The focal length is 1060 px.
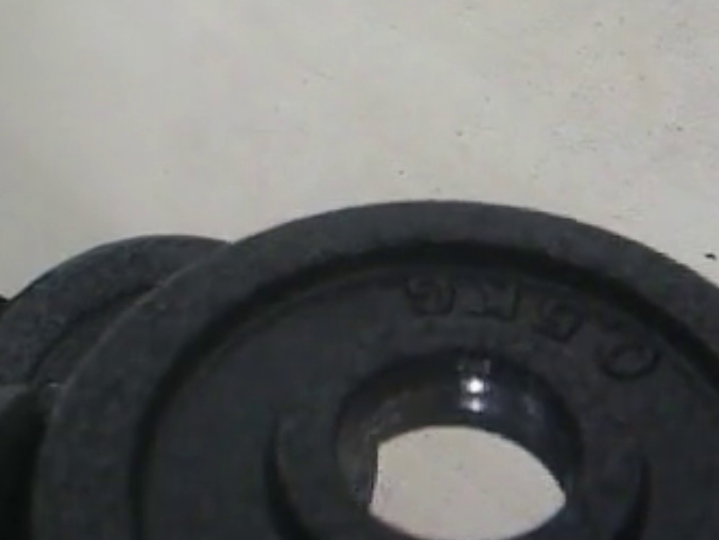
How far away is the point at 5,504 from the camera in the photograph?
11.3 cm

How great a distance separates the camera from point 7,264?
1.789 ft

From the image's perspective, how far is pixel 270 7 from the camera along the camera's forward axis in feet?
1.57

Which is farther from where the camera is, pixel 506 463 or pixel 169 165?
pixel 169 165

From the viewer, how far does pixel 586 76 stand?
14.81 inches

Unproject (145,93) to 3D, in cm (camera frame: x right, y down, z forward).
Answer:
(-10.1, -8.4, 51.6)

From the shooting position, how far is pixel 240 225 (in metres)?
0.46

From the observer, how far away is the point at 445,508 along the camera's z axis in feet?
1.23

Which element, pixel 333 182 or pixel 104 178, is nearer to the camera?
pixel 333 182

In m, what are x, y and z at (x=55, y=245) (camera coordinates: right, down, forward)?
(-0.144, -0.013, 0.528)

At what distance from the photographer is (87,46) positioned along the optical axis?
55.0 centimetres

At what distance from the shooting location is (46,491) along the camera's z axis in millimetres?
108

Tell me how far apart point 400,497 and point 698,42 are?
0.626 ft

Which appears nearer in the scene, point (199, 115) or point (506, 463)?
point (506, 463)

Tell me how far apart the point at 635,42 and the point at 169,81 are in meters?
0.23

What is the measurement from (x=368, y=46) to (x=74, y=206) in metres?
0.17

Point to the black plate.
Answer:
(711, 465)

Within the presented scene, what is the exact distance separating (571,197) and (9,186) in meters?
0.32
